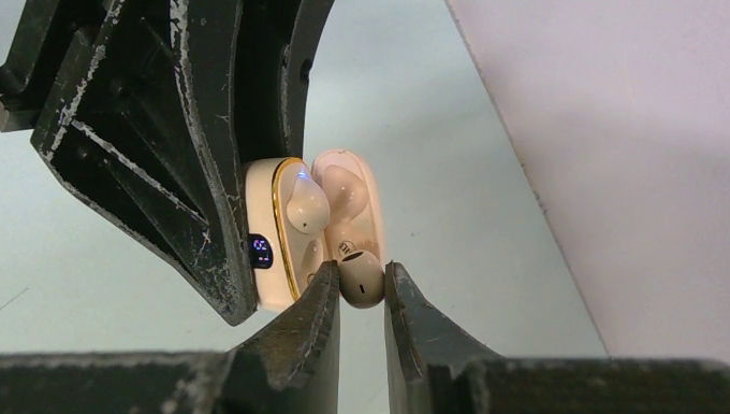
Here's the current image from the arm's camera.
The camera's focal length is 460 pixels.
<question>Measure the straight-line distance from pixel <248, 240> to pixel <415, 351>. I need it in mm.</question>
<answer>About 83 mm.</answer>
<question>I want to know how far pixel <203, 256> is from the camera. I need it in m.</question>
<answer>About 0.149 m.</answer>
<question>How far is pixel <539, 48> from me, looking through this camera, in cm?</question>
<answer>About 65.7 cm.</answer>
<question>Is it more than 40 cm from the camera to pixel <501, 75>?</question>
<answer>Yes.</answer>
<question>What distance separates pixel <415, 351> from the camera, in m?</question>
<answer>About 0.077 m.</answer>
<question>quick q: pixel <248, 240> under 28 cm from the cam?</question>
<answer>Yes.</answer>
